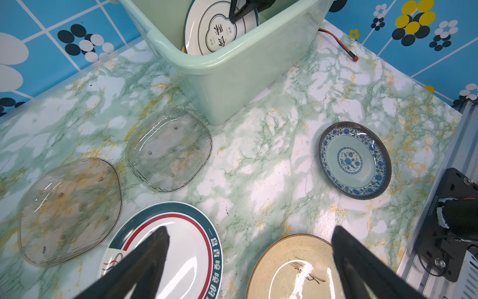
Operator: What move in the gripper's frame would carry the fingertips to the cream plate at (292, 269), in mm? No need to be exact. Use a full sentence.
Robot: Move the gripper 76 millimetres to the right, 215 millimetres down and 94 millimetres forward.
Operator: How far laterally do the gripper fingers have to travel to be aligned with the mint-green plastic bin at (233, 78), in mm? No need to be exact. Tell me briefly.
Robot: 20 millimetres to the left, more or less.
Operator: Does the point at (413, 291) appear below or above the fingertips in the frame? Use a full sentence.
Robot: The point at (413, 291) appears below the fingertips in the frame.
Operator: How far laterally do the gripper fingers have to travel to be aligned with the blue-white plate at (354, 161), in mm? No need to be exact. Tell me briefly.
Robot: 228 millimetres to the right, more or less.
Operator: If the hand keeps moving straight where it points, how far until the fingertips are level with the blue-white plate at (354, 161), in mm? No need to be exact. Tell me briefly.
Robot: 235 millimetres or so.
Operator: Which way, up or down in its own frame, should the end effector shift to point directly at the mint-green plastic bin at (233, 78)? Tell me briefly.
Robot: It's up.
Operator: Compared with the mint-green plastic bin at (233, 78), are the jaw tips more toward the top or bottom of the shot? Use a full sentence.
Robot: The jaw tips are nearer the bottom of the shot than the mint-green plastic bin at (233, 78).
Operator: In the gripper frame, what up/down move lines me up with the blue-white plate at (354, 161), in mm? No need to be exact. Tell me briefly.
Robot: Go 108 millimetres down.
